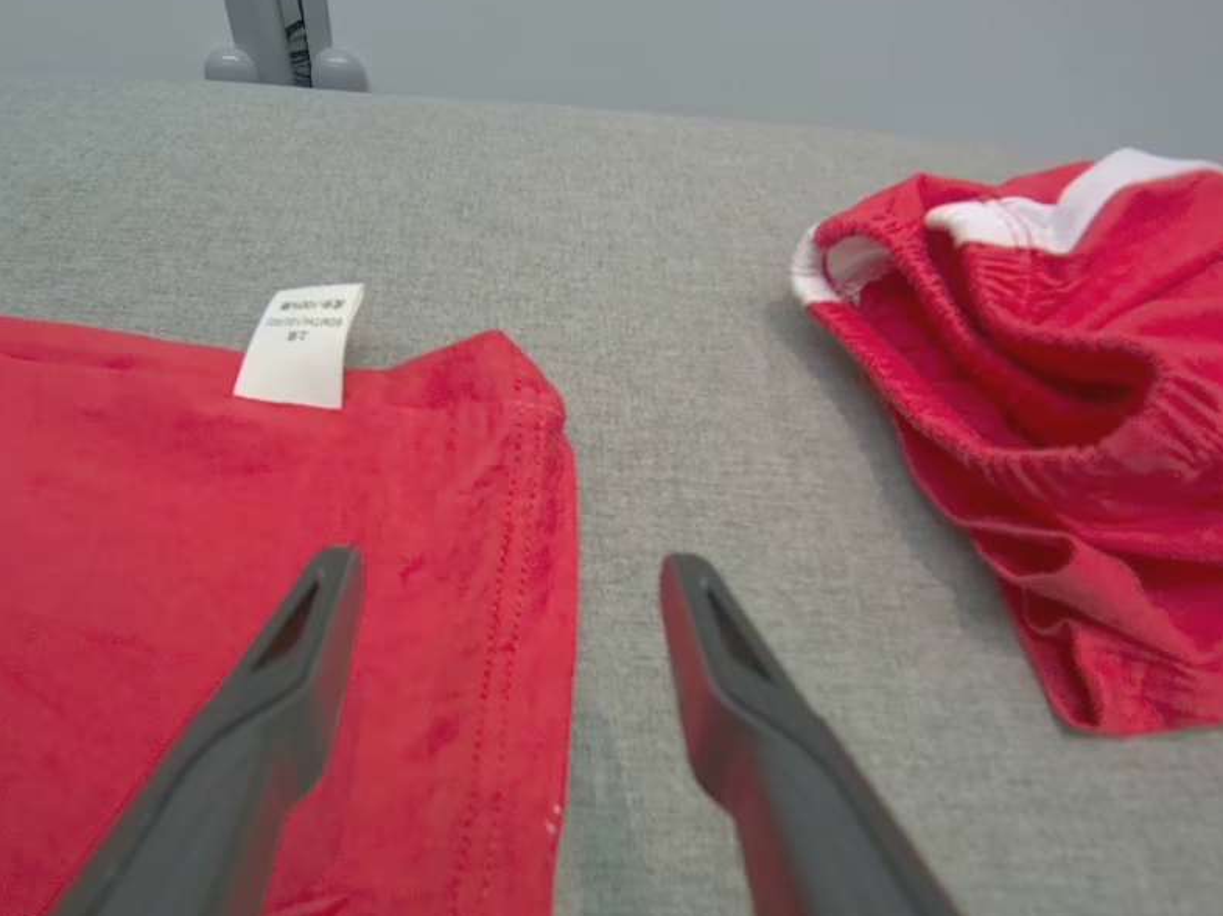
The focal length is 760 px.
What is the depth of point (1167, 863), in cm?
13.7
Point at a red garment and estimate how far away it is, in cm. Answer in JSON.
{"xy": [1209, 464], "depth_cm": 12.7}
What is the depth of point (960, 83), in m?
0.540
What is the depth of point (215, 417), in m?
0.169
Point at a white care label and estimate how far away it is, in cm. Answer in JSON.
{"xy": [290, 374], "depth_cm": 17.2}
